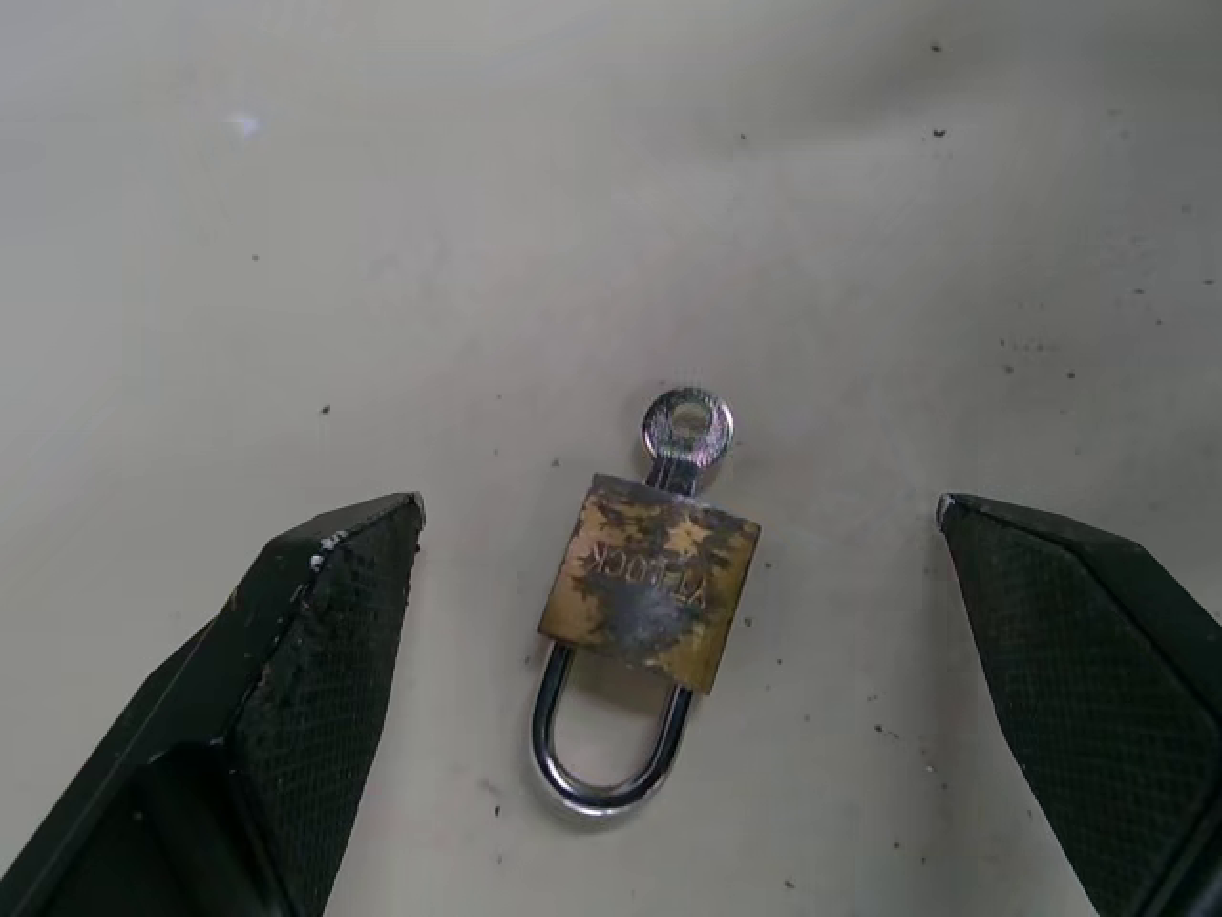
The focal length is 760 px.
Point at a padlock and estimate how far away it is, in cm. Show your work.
Position in the image: (655, 564)
Endpoints: (574, 810), (712, 395)
Size in the image = √((712 - 574)² + (810 - 395)²) = 437 px
Physical size ≈ 5.9 cm
Distance = focal length · physical size / size in the image = 760 · 5.9 / 437 = 10.3 cm
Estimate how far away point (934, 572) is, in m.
0.103
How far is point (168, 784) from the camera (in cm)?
5.7
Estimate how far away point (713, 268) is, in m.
0.118
